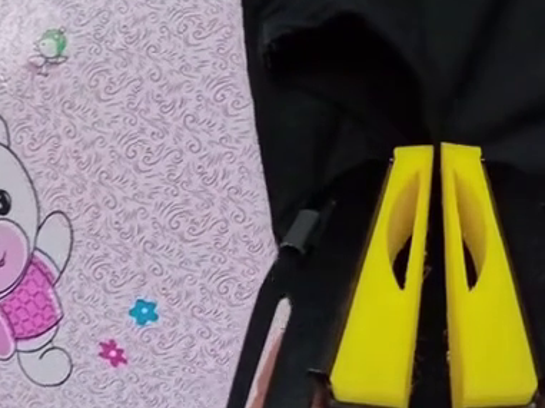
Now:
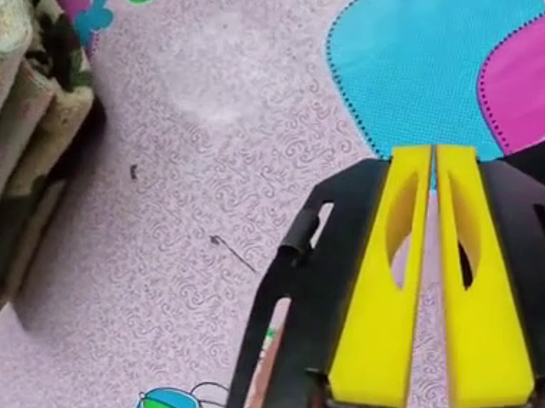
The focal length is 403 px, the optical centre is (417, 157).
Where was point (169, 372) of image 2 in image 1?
out of view
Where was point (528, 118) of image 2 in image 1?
out of view
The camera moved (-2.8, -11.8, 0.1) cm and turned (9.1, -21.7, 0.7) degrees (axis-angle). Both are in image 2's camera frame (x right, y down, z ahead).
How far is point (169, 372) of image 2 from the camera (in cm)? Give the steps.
In image 1: out of view, so can't triangulate
Depth: about 18.6 cm
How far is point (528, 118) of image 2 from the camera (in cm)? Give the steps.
In image 1: out of view, so can't triangulate
Depth: about 20.0 cm
